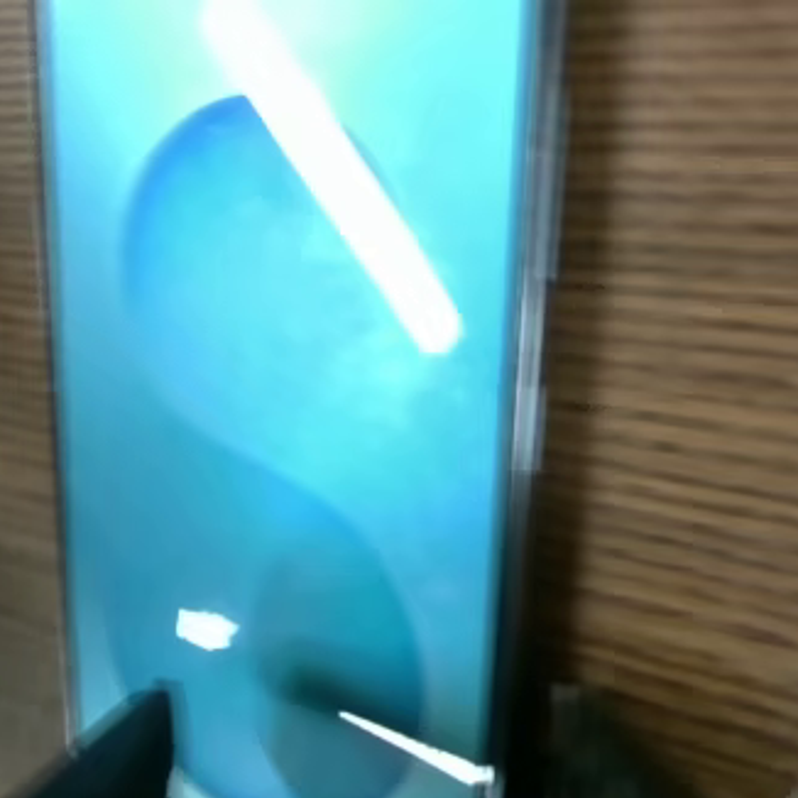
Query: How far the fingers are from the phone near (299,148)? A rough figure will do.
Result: 7 centimetres
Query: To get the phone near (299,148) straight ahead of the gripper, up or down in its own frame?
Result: up
